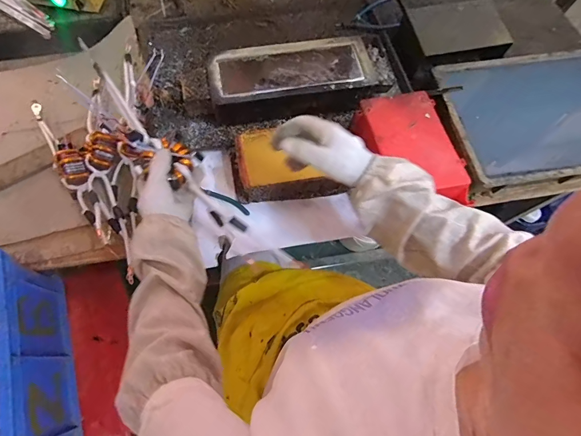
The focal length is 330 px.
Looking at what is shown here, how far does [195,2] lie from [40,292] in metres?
0.817

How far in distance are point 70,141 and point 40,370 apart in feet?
1.436

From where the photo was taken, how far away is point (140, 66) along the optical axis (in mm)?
722

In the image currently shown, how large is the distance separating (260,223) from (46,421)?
1.555ft

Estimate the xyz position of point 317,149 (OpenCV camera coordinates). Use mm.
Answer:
(34, -90, 442)

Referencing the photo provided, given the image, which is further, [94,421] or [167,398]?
[94,421]

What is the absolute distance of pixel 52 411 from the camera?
504mm

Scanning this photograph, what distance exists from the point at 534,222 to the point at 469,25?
0.773m

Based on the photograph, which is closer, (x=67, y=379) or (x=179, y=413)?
(x=179, y=413)

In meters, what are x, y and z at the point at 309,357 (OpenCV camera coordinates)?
(0.014, 0.109, 0.262)

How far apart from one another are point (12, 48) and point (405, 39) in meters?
0.955

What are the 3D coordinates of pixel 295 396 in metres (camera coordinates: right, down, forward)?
(0.003, 0.124, 0.233)

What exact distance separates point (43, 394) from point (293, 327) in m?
0.414

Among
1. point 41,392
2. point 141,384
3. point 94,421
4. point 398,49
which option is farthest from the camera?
point 398,49

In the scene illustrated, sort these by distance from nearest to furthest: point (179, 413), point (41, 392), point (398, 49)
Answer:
point (179, 413) → point (41, 392) → point (398, 49)

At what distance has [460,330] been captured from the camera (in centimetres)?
24.8

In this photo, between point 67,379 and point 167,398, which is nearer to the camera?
point 167,398

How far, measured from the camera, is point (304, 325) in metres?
0.532

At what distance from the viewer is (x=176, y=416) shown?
0.889ft

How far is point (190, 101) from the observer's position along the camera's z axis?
0.672 meters

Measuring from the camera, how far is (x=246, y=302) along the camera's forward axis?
0.618 meters

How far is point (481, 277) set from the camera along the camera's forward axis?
0.420m

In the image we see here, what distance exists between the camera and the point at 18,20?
0.729 m
